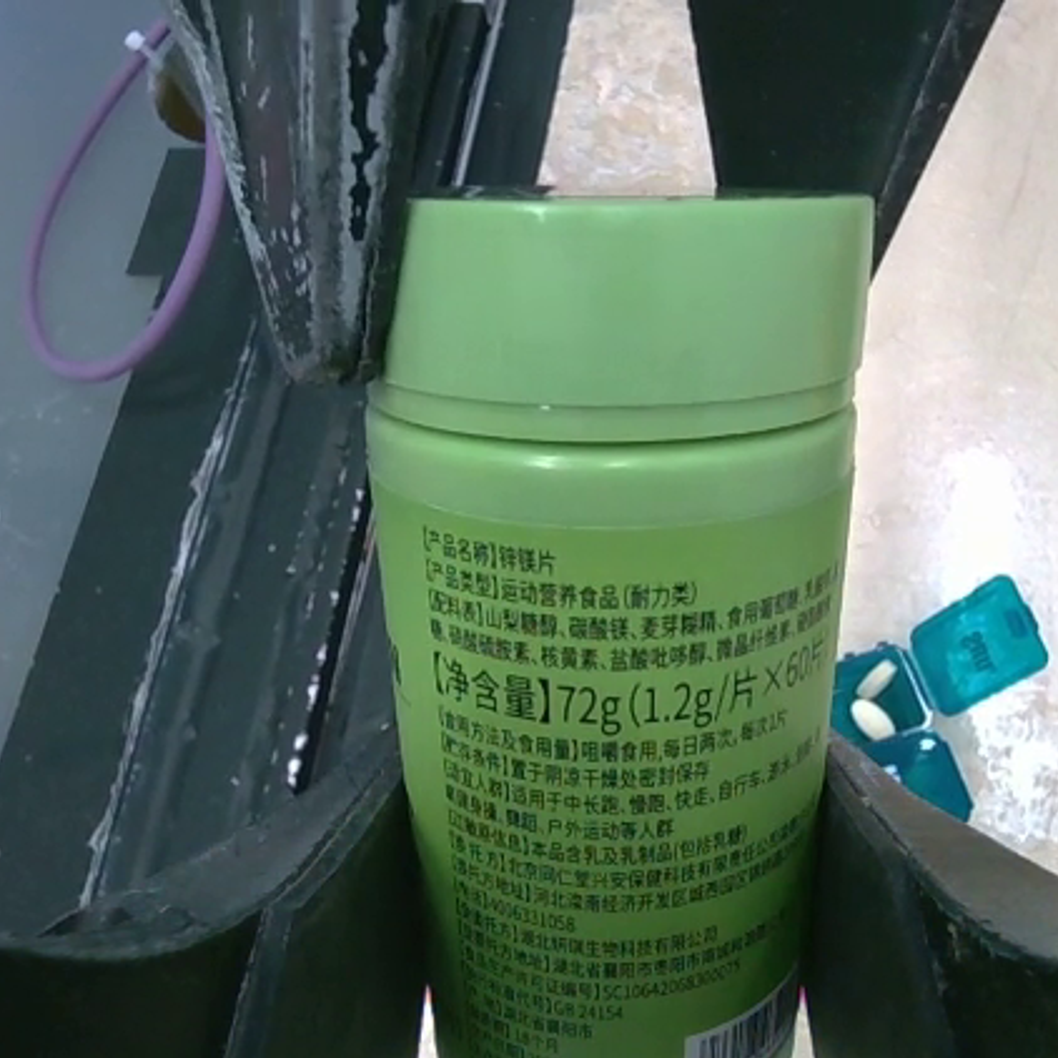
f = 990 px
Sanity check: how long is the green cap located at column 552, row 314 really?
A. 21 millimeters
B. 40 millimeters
B
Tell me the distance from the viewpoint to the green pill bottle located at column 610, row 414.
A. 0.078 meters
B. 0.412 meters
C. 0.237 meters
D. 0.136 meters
A
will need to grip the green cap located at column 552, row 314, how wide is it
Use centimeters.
1.8 centimeters
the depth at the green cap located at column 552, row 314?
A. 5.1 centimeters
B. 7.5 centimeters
B
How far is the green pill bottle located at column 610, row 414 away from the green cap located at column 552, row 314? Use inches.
0.3 inches
